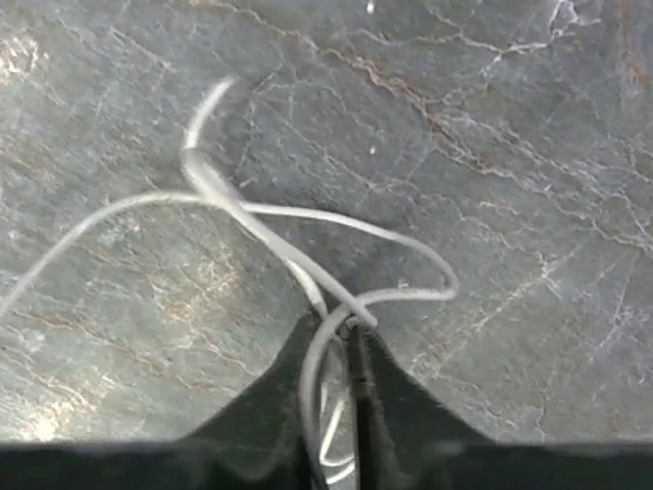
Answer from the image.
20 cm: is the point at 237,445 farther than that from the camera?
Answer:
no
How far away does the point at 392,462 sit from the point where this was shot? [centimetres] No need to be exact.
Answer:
7 cm
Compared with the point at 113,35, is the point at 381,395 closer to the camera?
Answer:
yes
